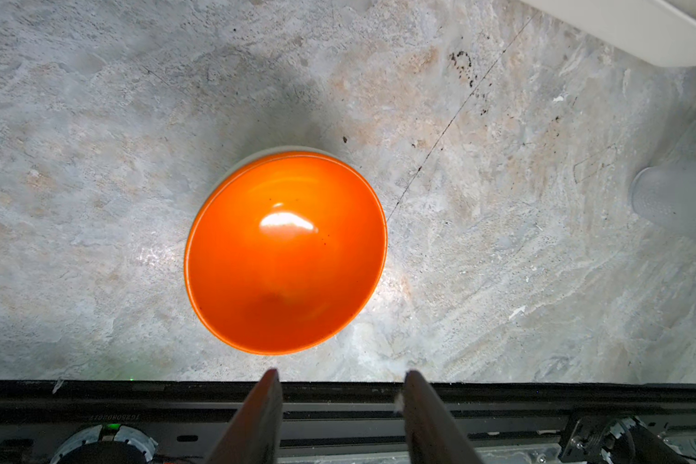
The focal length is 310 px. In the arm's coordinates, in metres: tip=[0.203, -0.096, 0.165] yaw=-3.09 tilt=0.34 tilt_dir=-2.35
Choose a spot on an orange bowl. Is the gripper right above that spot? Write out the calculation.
Orange bowl: pixel (288, 239)
Going straight down, the gripper lands at: (294, 250)
Error right in the picture ~ -0.004 m
Error up in the picture ~ 0.007 m
Picture right, in the arm's axes = (cos(yaw), sin(yaw)) = (cos(-3.09), sin(-3.09)) = (-0.999, -0.052)
Picture up, in the arm's axes = (-sin(yaw), cos(yaw)) = (0.052, -0.999)
Move = error right * picture right + error up * picture up = -0.004 * (-0.999, -0.052) + 0.007 * (0.052, -0.999) = (0.004, -0.007) m
Target = tip + move = (0.203, -0.096) + (0.004, -0.007) = (0.207, -0.103) m
Length of the move = sqrt(0.004**2 + (-0.007)**2) = 0.008 m
Lined up (within 0.02 m)? 0.008 < 0.02, so yes
